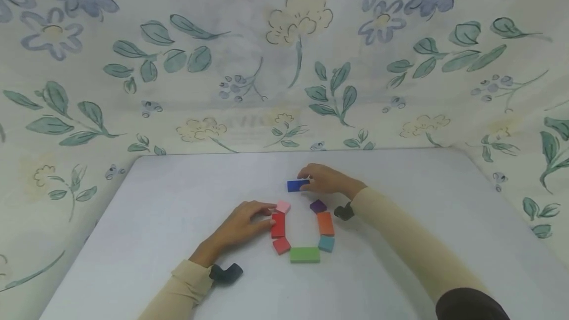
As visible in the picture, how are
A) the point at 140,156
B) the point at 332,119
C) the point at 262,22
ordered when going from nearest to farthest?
1. the point at 262,22
2. the point at 332,119
3. the point at 140,156

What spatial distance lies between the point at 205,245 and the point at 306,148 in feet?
1.33

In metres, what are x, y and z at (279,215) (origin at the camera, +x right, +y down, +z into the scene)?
(-0.012, 0.144, 0.571)

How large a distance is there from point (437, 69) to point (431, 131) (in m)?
0.21

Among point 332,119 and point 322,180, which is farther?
point 332,119

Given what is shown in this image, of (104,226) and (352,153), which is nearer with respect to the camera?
(104,226)

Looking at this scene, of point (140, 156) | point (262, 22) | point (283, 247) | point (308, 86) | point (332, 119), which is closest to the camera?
point (262, 22)

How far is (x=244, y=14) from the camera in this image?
449 mm

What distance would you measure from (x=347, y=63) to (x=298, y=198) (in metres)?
0.37

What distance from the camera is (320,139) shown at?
71.2 cm

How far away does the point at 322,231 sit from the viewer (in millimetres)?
544

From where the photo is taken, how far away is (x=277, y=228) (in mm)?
547

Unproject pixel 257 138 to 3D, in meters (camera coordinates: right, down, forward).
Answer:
(-0.078, -0.067, 0.688)

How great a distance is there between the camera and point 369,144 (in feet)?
2.37

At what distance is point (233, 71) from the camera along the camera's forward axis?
53.5cm

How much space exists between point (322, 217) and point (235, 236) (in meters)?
0.20

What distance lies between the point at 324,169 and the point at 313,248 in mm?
190

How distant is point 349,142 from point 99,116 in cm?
64.1

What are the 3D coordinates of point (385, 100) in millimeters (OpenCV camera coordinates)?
(261, -170, 611)

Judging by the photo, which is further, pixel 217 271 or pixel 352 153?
pixel 352 153

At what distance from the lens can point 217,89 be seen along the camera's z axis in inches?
22.20

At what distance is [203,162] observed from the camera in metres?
0.71

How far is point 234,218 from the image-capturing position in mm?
510
